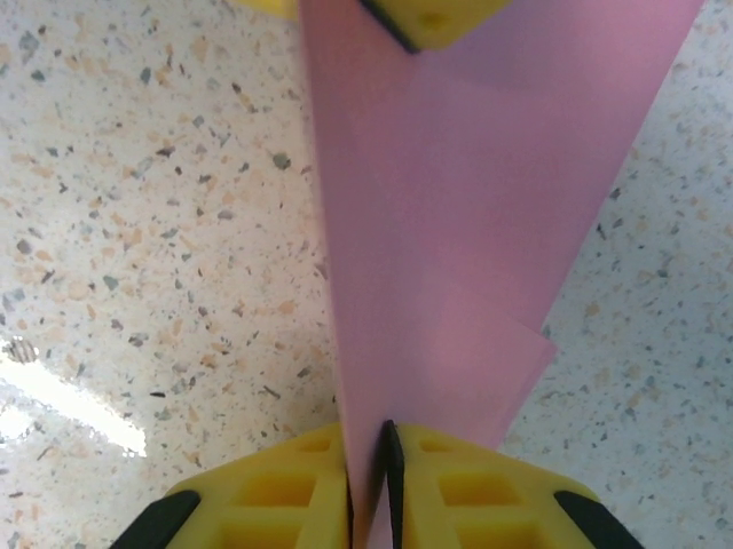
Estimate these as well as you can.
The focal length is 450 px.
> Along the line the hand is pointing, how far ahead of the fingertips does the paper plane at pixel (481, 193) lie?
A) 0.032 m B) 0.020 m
A
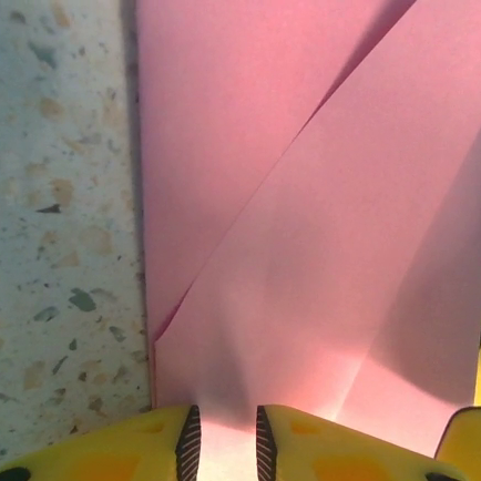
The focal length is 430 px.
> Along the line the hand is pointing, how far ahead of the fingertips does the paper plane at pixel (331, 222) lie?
0.016 m
